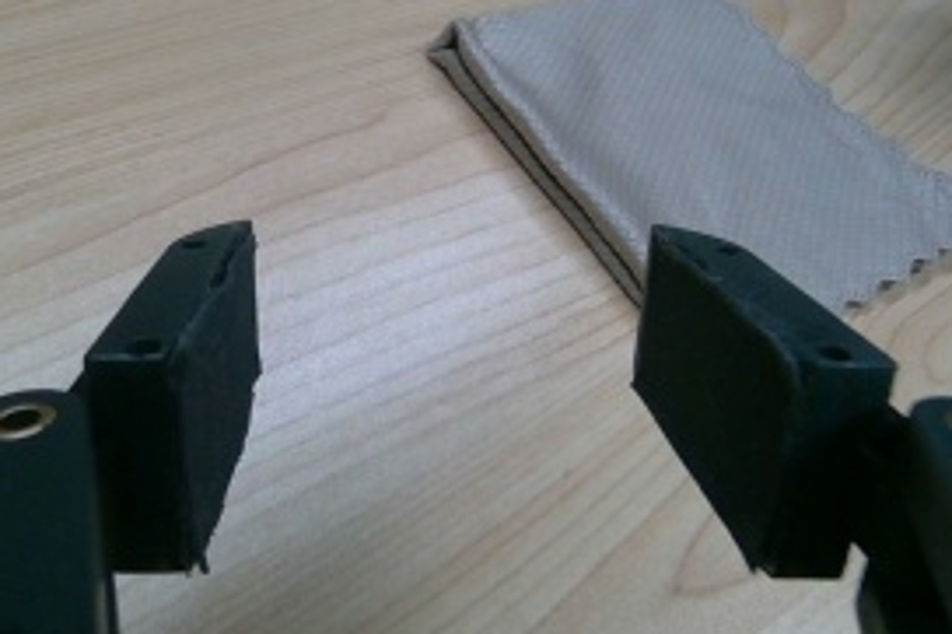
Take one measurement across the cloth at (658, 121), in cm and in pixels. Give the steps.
Actual size ≈ 12.7 cm
Opposite edges: (528, 10), (865, 300)
Apparent size = sqrt((865 - 528)^2 + (300 - 10)^2) = 445 px
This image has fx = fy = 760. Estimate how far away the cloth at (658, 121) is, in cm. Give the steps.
Depth = focal length * actual size / apparent size = 760 * 12.7 / 445 = 21.7 cm
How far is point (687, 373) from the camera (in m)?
0.088
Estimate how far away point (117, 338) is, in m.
0.072
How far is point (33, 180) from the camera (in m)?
0.170
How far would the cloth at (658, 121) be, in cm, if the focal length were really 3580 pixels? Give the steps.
Depth = focal length * actual size / apparent size = 3580 * 12.7 / 445 = 102.2 cm
